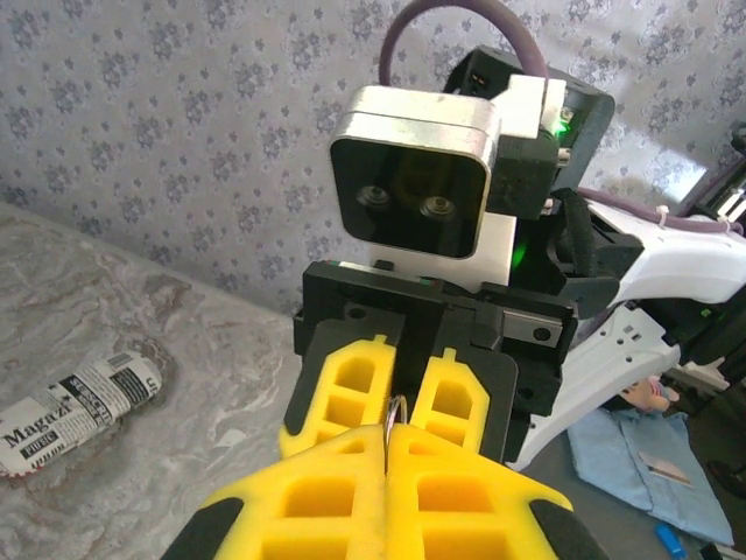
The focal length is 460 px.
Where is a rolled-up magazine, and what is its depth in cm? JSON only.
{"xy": [81, 411], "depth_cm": 41.9}
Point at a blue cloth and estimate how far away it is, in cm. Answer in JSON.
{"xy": [637, 467], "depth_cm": 75.6}
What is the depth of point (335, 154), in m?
0.121
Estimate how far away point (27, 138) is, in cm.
66.7
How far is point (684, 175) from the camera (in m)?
0.644
